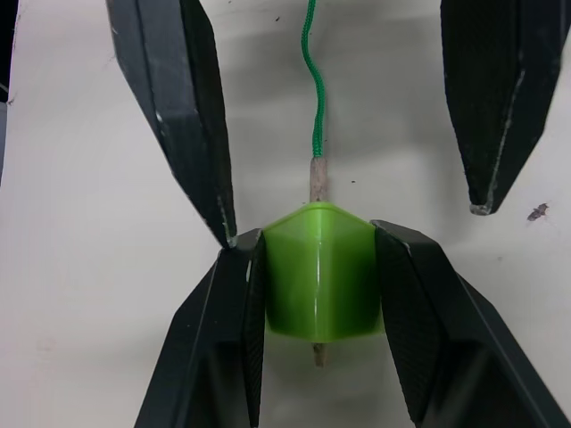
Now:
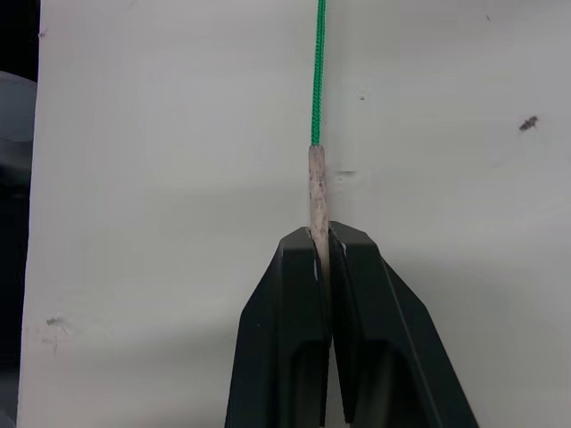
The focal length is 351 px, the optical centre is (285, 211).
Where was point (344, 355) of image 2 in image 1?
on the gripper
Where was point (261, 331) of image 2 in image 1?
on the gripper
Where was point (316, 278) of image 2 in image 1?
on the gripper
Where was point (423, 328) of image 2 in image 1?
on the gripper
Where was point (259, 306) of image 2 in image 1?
on the gripper
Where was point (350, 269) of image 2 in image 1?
on the gripper
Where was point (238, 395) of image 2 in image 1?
on the gripper
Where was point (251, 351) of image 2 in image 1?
on the gripper
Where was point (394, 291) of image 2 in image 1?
on the gripper
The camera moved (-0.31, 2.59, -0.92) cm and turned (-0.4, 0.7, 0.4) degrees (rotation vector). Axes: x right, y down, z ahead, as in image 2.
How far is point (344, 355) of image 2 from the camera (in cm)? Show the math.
In image 1: it moves with the camera, so can't triangulate
Depth ≈ 7.2 cm
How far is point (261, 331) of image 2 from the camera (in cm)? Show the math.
In image 1: it moves with the camera, so can't triangulate
Depth ≈ 6.4 cm
